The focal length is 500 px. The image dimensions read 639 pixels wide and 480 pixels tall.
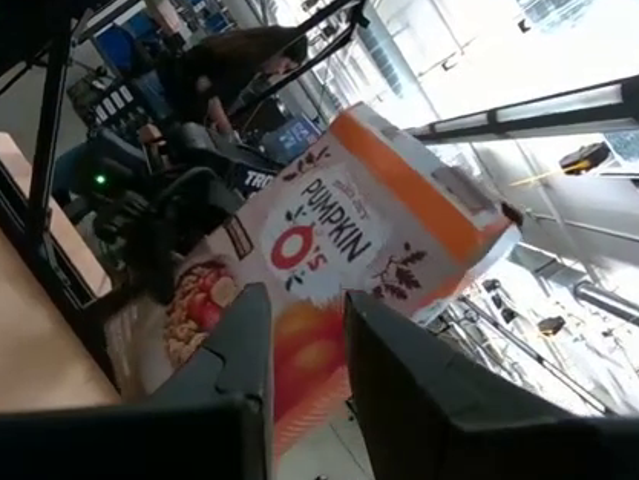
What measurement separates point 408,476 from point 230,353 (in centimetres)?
3.0

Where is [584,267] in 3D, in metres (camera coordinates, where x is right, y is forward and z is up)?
(2.252, 4.530, -0.235)

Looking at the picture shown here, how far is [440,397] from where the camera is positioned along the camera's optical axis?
0.063 metres

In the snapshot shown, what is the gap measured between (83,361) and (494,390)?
2.173 feet

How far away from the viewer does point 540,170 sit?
419.8 centimetres

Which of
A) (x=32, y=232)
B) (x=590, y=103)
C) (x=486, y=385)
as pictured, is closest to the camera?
(x=486, y=385)

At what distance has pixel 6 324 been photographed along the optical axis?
52.2 centimetres

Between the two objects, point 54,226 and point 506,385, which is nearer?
point 506,385

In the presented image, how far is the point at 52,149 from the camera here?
627 mm

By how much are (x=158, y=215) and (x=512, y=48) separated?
11.097 ft

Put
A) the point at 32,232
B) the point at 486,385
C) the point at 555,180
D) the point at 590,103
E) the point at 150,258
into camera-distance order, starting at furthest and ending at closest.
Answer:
the point at 555,180, the point at 590,103, the point at 32,232, the point at 150,258, the point at 486,385

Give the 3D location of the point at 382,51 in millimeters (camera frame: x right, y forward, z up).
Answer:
(566, 4659, 1745)

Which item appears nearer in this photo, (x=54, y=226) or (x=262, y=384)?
(x=262, y=384)

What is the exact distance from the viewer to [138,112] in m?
2.070

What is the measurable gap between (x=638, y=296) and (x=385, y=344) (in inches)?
183.75

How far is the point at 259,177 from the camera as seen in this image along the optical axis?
1.870 feet

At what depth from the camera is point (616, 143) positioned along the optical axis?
8.976 ft

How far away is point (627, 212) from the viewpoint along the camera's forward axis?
360.6 centimetres

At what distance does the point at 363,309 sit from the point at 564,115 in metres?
2.545

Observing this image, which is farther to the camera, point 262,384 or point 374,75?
point 374,75

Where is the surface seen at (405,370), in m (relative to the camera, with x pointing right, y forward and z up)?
(0.011, 0.070, -0.018)

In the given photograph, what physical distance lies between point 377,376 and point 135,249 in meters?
0.427

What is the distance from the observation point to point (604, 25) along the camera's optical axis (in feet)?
8.221
